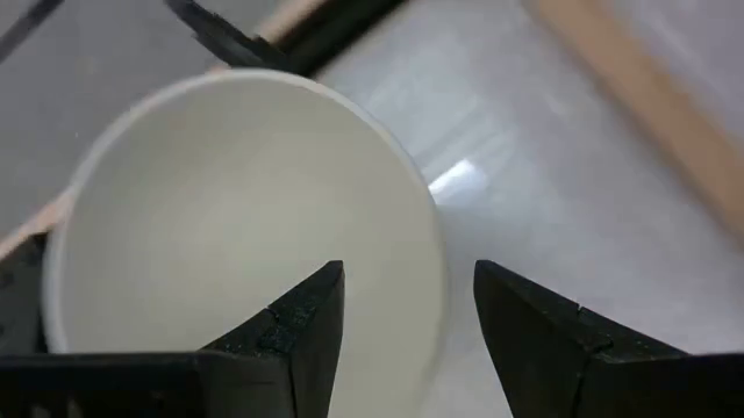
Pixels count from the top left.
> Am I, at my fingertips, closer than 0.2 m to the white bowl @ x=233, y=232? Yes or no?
Yes
